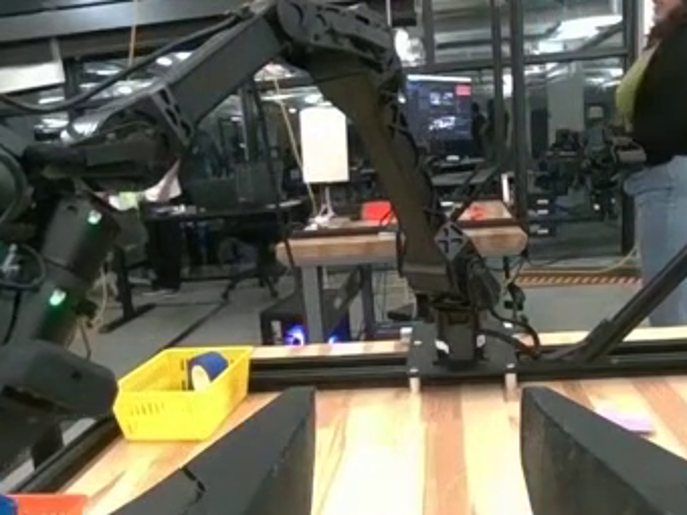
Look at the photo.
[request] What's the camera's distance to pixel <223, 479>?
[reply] 0.070 meters
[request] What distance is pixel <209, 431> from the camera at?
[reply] 0.653 meters
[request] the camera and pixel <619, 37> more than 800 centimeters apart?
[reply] no
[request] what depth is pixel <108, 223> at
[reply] 0.444 meters
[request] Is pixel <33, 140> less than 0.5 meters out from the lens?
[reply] yes
